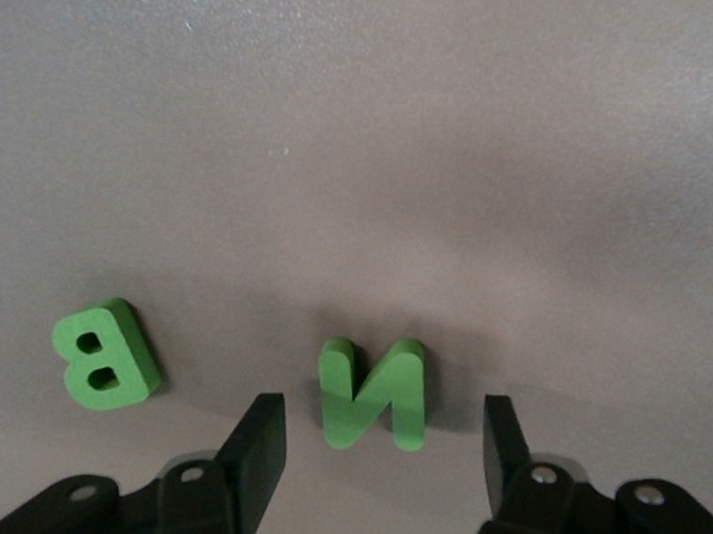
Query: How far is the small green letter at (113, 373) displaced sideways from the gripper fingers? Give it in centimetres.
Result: Roughly 8.3 centimetres left for the small green letter at (113, 373).
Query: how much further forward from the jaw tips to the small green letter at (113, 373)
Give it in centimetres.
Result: Around 0.8 centimetres forward.
